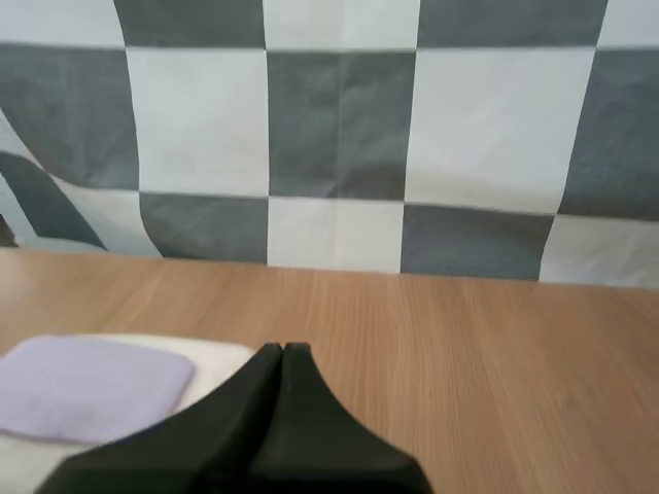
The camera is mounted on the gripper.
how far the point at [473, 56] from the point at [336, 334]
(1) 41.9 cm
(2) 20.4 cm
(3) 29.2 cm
(3) 29.2 cm
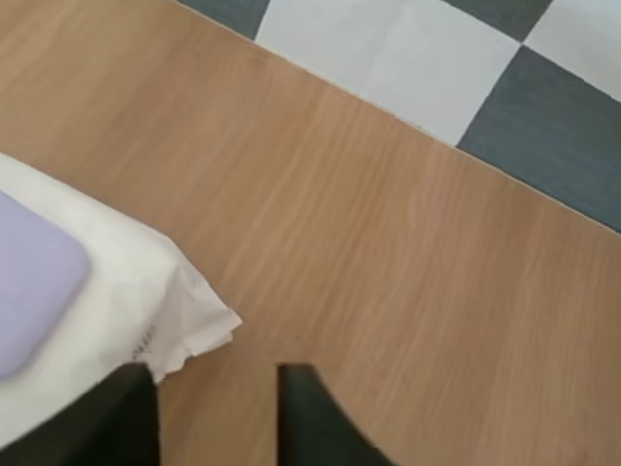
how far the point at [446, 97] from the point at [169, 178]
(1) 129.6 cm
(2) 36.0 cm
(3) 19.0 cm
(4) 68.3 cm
(3) 19.0 cm
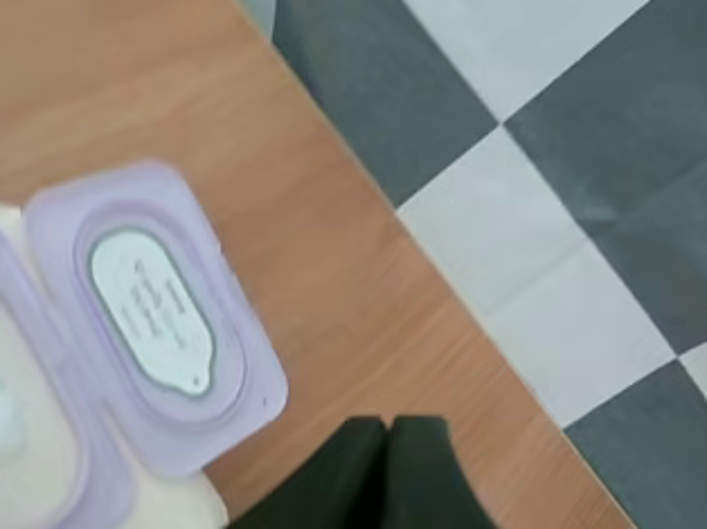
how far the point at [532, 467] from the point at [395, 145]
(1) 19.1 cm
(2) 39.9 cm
(1) 19.1 cm
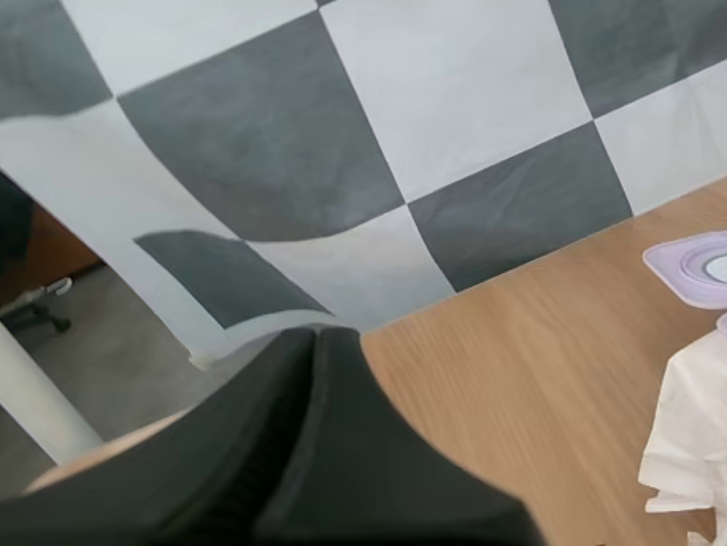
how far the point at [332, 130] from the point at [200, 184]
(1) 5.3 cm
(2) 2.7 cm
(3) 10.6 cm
(3) 10.6 cm
